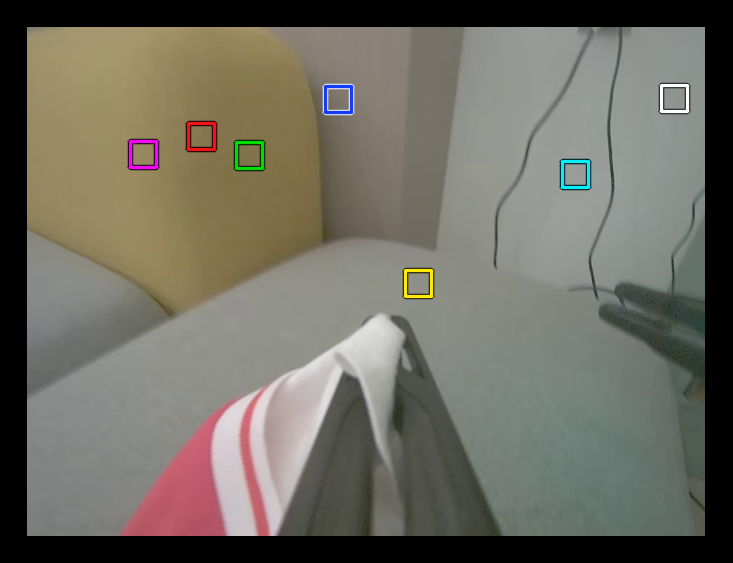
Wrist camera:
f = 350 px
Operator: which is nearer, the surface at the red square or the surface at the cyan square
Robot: Of the surface at the cyan square and the surface at the red square, the one nearer the lens is the surface at the red square.
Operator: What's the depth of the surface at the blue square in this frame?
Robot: From the viewpoint of this photo, the surface at the blue square is 61.8 cm away.
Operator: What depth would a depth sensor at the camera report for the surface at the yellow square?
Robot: Relative to the camera, the surface at the yellow square sits at a depth of 41.5 cm.
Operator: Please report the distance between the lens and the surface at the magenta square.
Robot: The depth at the surface at the magenta square is 44.6 cm.
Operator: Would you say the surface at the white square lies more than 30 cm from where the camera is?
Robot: yes
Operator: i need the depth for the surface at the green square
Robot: The distance from the camera to the surface at the green square is 51.7 cm.
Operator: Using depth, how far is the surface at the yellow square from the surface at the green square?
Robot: In the real scene, the surface at the yellow square and the surface at the green square are separated by 31.5 cm, point to point.
